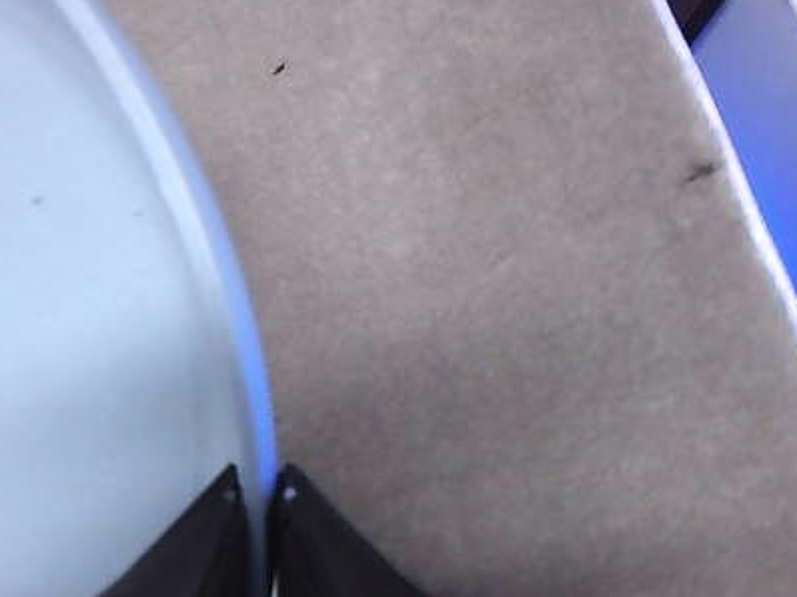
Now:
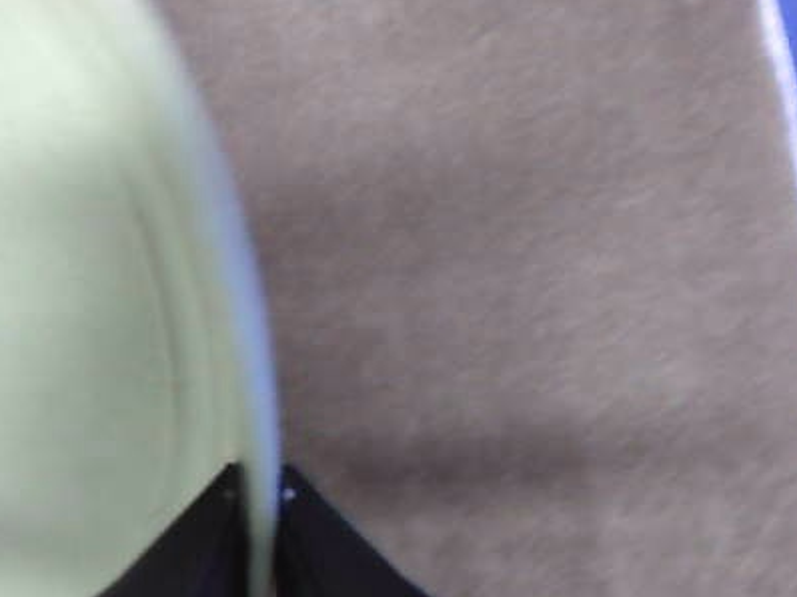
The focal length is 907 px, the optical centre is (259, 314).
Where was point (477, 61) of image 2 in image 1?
[498, 284]
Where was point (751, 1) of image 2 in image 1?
[739, 222]
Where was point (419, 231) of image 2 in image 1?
[463, 440]
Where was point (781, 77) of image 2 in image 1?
[779, 285]
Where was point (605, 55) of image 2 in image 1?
[614, 274]
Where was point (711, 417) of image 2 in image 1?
out of view
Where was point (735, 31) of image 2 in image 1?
[728, 248]
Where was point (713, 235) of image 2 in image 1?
[740, 432]
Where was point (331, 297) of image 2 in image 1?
[386, 507]
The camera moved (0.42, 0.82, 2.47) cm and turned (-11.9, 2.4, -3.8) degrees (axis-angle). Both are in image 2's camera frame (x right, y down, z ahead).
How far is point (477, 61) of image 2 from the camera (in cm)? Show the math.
In image 1: (498, 284)
Lens distortion: small
Without the rotation = (498, 284) rotated by (11.9, -2.4, 3.8) degrees = (471, 108)
Parallax in y = 108 - 61 = 47 px
Pixels from centre = 108 - 314 = -206 px
Depth = (focal length * move down - pixels from centre * move ahead) / parallax = (907 * 0.82 - (-206) * 2.47) / 47 = (743.74 - (-508.82)) / 47 = 1252.56 / 47 = 26.7 cm
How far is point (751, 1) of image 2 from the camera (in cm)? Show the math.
In image 1: (739, 222)
Lens distortion: small
Without the rotation = (739, 222) rotated by (11.9, -2.4, 3.8) degrees = (721, 61)
Parallax in y = 61 - 1 = 60 px
Pixels from centre = 61 - 314 = -253 px
Depth = (focal length * move down - pixels from centre * move ahead) / parallax = (907 * 0.82 - (-253) * 2.47) / 60 = (743.74 - (-624.91)) / 60 = 1368.65 / 60 = 22.8 cm
